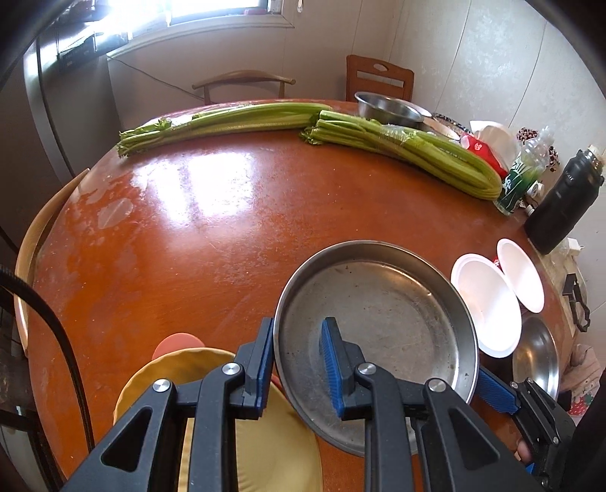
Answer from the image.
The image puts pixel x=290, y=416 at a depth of 4.8 inches.
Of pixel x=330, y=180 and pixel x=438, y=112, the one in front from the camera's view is pixel x=330, y=180.
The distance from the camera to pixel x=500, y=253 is 7.8 inches.
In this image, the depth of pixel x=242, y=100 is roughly 37.3 inches.
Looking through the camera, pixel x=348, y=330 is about 5.3 inches away.
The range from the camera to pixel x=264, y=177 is 11.5 inches.
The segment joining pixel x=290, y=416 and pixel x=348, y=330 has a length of 2.6 inches.
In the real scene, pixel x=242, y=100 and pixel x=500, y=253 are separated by 48.7 inches, point to point.
